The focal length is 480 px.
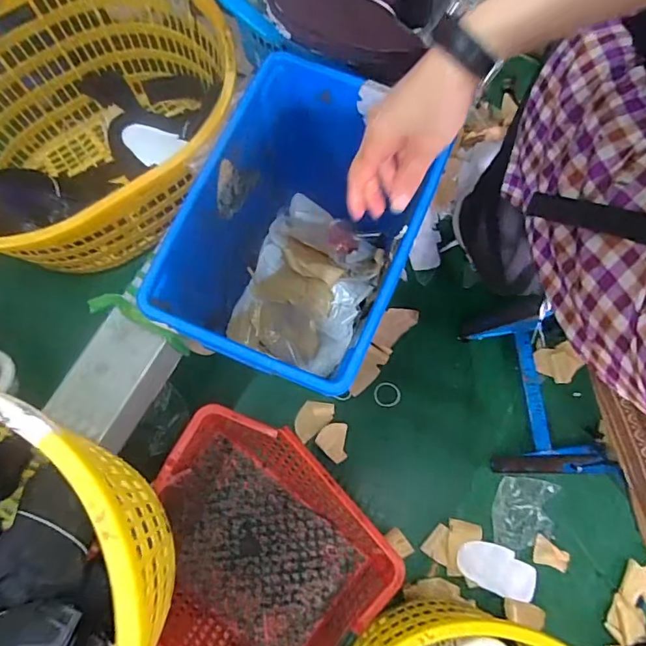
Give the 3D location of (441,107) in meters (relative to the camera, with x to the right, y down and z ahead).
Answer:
(0.080, -0.145, 0.320)

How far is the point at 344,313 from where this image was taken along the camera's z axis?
85.6 cm

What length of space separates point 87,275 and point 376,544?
0.81 meters

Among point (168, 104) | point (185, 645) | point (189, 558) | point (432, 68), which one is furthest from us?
point (168, 104)

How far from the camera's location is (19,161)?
1.05 metres

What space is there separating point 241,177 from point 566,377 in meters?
0.74

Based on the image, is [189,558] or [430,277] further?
[430,277]

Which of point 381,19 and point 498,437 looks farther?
point 498,437

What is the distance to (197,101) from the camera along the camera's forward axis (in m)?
1.09

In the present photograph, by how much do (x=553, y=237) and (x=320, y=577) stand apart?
73.8 centimetres

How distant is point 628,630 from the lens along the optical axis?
2.822 feet

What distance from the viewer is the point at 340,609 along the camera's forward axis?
0.86m

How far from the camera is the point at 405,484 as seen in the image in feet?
3.08

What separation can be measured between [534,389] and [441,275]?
0.30 m

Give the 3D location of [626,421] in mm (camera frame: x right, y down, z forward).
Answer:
(308, 100, 484)

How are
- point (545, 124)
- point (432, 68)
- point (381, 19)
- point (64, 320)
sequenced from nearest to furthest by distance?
point (432, 68), point (545, 124), point (381, 19), point (64, 320)

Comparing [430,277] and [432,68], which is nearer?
[432,68]

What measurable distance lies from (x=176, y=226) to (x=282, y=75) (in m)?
0.25

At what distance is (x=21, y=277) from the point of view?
0.97m

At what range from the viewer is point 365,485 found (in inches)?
36.83

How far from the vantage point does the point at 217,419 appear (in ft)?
2.82

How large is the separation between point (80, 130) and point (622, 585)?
1465mm

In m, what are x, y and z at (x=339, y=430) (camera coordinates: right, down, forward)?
(0.033, 0.215, 0.950)
